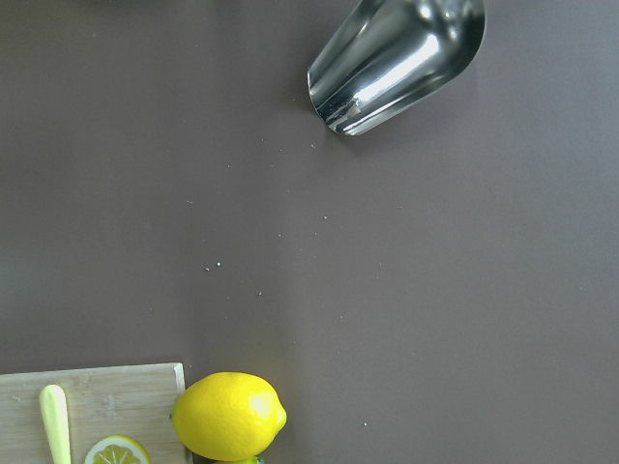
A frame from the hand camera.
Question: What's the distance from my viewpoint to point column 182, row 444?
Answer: Approx. 40 cm.

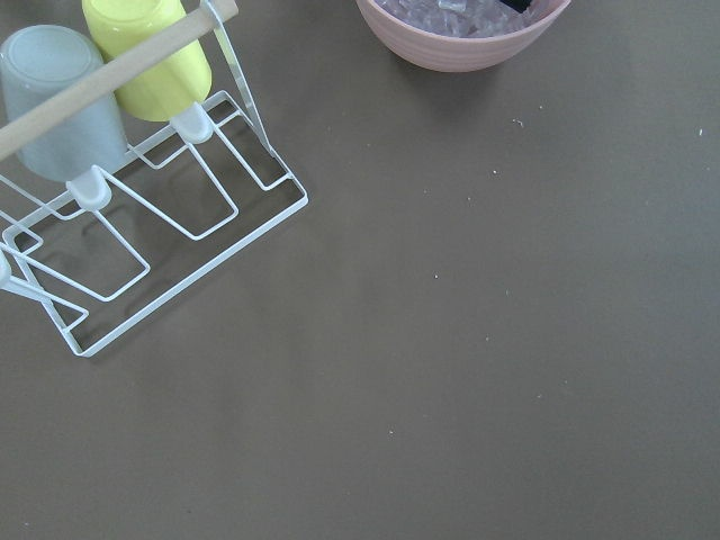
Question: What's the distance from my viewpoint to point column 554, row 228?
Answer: Approx. 45 cm.

